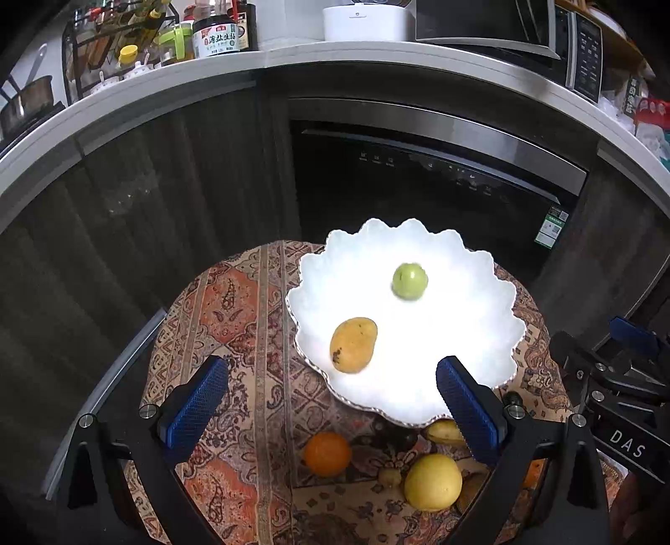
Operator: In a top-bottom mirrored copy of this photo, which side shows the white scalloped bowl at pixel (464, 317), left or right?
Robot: Right.
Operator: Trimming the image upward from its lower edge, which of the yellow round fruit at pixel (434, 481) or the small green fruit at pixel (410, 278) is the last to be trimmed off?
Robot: The small green fruit.
